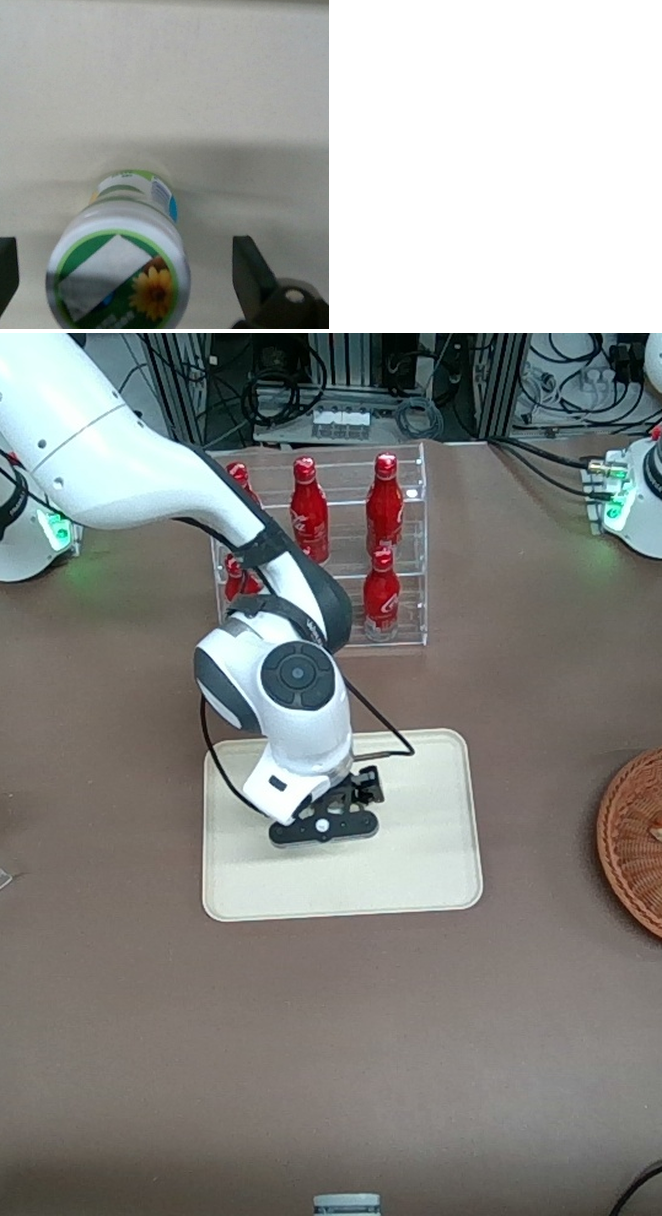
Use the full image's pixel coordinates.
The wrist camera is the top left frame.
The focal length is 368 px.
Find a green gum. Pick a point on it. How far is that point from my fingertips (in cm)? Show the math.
Where the fingertips would meet: pixel (126, 239), depth ≈ 15.5 cm
Green gum: pixel (120, 275), depth ≈ 13.2 cm
Forward = object depth - fingertip depth = 13.2 - 15.5 = -2.3 cm
Right of the fingertips ≈ -0.1 cm
Down from the fingertips ≈ 0.5 cm
Total distance = sqrt(forward^2 + right^2 + down^2) = sqrt((-2.3)^2 + (-0.1)^2 + 0.5^2) = 2.4 cm
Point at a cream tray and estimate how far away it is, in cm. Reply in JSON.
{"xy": [269, 75], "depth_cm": 21.0}
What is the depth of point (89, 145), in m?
0.216
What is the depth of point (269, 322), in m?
0.084
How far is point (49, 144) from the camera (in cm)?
21.7
